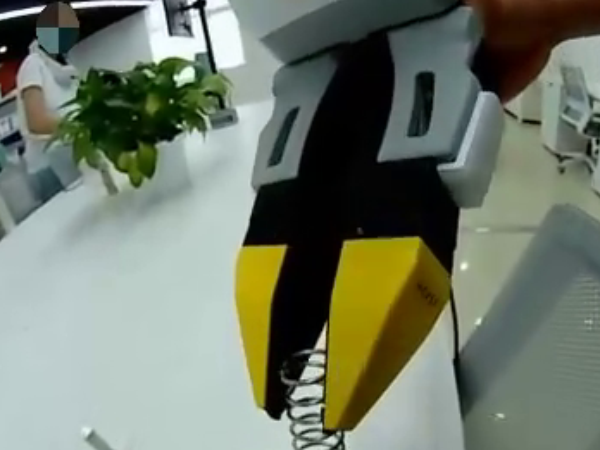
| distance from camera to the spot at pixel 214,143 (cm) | 114.7 |
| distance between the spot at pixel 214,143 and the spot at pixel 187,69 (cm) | 49.5 |
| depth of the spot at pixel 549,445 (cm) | 17.5 |
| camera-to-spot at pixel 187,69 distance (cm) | 65.7 |
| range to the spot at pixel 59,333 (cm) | 41.0 |
